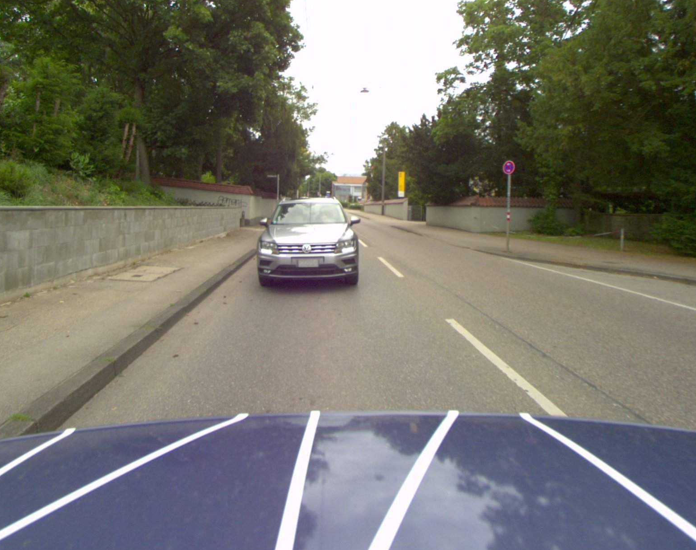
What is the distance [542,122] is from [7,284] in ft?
51.6

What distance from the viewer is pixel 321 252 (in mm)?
6827

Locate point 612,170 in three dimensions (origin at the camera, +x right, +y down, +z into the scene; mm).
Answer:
(9043, -3695, 14521)

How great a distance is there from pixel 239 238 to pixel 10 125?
29.6ft

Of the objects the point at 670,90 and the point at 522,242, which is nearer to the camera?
the point at 670,90

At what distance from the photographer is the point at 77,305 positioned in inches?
222

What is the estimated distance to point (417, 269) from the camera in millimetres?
10200

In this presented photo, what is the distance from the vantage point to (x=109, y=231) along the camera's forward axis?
24.1ft

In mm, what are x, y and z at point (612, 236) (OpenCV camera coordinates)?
(13023, -2085, 21521)

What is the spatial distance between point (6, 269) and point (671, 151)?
17088 mm

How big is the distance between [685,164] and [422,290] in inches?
440

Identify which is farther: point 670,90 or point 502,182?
point 502,182

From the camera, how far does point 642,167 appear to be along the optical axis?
49.7ft

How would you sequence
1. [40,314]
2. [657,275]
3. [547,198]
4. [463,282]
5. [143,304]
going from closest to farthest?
[40,314] < [143,304] < [463,282] < [657,275] < [547,198]

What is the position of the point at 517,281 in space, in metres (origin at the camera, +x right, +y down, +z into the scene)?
(3.55, 0.07, 9.18)

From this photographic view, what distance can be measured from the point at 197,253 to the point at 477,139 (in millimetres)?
20956

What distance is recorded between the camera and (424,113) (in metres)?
25.9

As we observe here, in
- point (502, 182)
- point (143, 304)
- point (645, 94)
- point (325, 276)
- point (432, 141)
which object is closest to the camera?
point (143, 304)

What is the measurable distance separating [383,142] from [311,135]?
28040mm

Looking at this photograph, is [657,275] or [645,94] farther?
[645,94]

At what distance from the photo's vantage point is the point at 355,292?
766 cm

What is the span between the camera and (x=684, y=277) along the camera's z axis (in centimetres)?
1047

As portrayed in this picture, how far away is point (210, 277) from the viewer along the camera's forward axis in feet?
27.4
